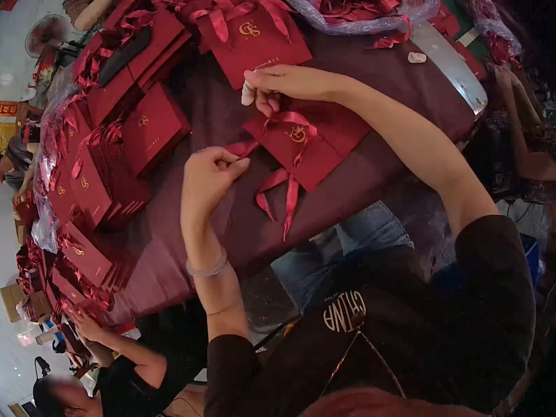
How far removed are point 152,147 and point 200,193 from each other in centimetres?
16.1

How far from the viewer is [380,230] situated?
1.609 ft

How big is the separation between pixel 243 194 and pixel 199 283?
0.152 meters

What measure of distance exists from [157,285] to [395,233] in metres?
0.574

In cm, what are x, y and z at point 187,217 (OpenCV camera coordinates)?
(-11.5, 1.2, 25.3)

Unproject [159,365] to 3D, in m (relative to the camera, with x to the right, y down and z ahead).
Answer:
(-0.370, 0.520, 0.474)

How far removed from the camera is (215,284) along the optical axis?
29.7cm

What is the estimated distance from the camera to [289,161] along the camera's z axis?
0.291 m

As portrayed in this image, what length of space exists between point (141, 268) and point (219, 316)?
0.236 meters

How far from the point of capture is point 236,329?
0.294 metres

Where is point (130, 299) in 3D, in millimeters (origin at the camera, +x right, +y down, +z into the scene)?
(-386, 245, 427)

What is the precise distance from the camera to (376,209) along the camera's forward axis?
517 mm

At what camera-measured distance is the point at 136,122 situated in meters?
0.327

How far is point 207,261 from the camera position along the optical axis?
0.910ft

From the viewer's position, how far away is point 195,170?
0.253m

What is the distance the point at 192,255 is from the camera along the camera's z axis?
0.269 metres

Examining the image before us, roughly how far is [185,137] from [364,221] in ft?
1.480
